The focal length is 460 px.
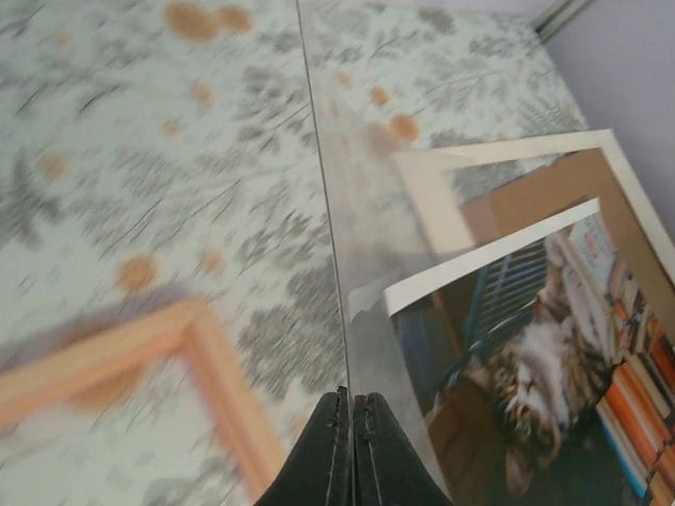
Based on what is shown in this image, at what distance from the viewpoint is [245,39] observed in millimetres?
376

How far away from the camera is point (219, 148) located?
32.8cm

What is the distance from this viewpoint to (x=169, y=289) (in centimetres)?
27.6

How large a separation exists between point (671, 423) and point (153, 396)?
48.9 cm

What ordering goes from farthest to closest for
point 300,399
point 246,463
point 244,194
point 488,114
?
1. point 488,114
2. point 244,194
3. point 300,399
4. point 246,463

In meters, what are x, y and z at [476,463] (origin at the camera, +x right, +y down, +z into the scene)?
(0.099, 0.150, 0.322)

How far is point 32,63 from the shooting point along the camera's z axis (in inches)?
11.24

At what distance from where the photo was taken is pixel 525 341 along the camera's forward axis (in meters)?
0.389

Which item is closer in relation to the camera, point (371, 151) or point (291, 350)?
point (291, 350)

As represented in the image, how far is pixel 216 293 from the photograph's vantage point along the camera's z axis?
11.36 inches

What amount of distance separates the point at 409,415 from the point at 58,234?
24.6 cm

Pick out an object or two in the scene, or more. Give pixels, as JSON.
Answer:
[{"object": "thin clear pane", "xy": [360, 253]}]

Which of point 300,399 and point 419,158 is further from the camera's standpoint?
point 419,158

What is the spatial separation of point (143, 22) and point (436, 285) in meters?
0.297

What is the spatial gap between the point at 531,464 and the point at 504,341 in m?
0.094

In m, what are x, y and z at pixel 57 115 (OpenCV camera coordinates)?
(-0.173, -0.085, 0.282)

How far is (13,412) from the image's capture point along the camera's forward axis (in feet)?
0.714

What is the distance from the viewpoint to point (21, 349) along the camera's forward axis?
23.1 cm
